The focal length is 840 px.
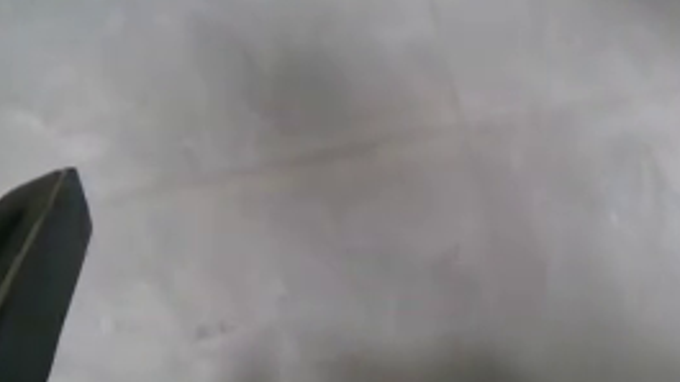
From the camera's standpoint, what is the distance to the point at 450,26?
771mm

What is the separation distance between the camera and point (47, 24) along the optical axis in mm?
738

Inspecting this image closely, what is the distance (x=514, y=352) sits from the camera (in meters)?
0.712

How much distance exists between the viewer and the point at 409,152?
745mm

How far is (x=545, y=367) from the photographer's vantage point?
711mm

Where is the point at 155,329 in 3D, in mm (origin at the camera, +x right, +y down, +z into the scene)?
(-158, 119, 695)

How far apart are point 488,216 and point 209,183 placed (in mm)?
249

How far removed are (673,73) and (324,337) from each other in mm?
411

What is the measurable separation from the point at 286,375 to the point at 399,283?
12.6 cm

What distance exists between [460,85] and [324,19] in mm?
138

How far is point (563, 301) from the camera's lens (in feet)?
2.381

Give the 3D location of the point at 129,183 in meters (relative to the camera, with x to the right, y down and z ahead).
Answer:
(-0.185, -0.005, 0.722)

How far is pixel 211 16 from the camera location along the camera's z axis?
0.755m

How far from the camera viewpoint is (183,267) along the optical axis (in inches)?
27.90
